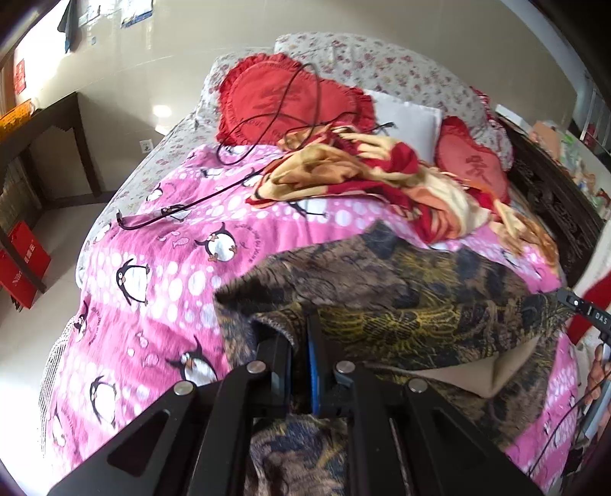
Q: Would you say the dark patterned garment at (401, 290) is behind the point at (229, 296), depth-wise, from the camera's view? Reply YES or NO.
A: YES
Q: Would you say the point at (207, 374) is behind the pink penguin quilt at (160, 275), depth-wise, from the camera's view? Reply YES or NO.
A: NO
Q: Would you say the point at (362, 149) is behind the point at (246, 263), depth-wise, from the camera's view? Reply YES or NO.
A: YES
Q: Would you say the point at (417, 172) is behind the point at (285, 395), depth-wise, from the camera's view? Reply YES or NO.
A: YES
